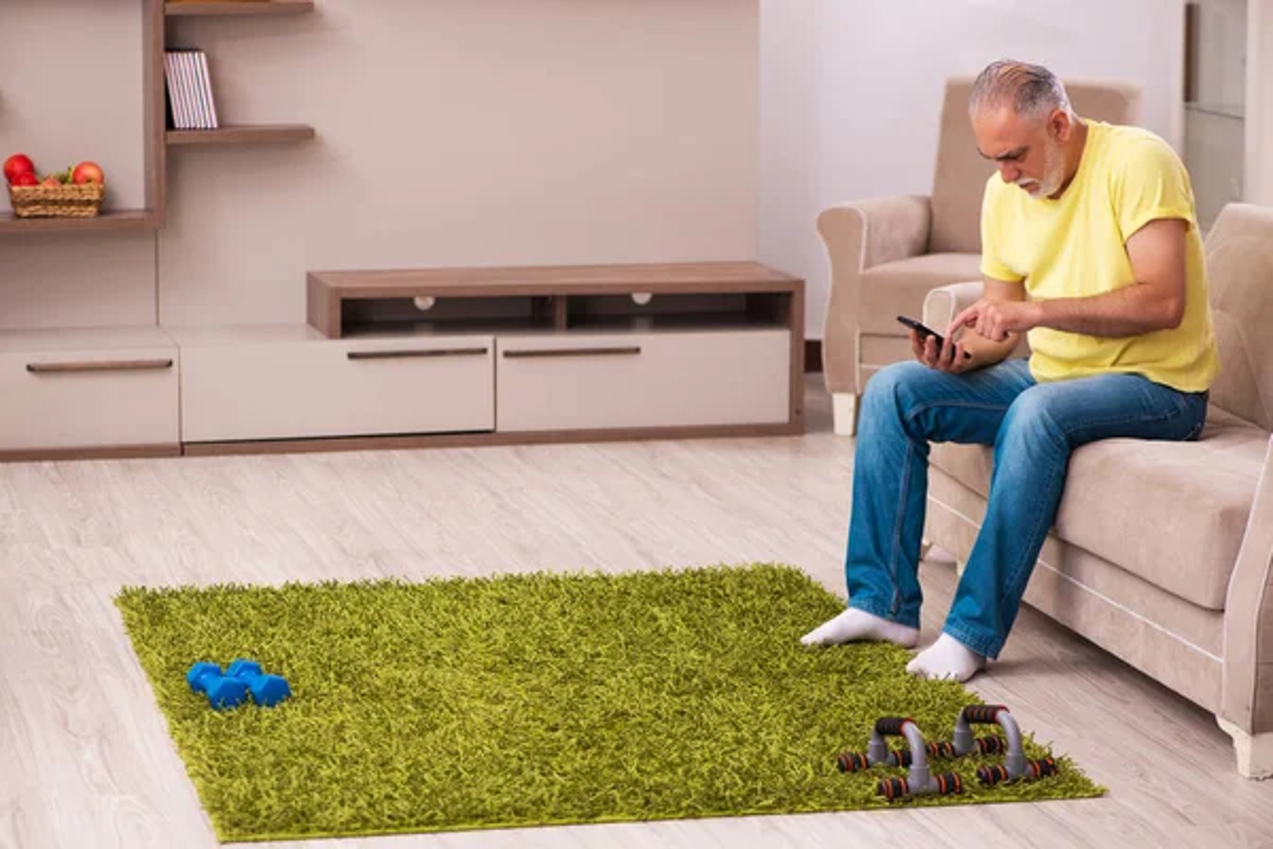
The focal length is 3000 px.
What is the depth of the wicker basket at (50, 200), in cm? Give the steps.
Endpoints: (10, 202), (104, 200)
Physical span ≈ 23.9 cm
Apparent span = √((104 - 10)² + (202 - 200)²) = 94 px
Distance = focal length · physical span / apparent span = 3000 · 23.9 / 94 = 762.8 cm
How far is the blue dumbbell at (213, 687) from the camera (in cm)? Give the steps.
Endpoints: (189, 668), (241, 704)
Physical span ≈ 9.6 cm
Apparent span = √((241 - 189)² + (704 - 668)²) = 63 px
Distance = focal length · physical span / apparent span = 3000 · 9.6 / 63 = 457.1 cm
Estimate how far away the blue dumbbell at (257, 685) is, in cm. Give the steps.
Endpoints: (236, 659), (281, 702)
Physical span ≈ 9.6 cm
Apparent span = √((281 - 236)² + (702 - 659)²) = 62 px
Distance = focal length · physical span / apparent span = 3000 · 9.6 / 62 = 464.5 cm
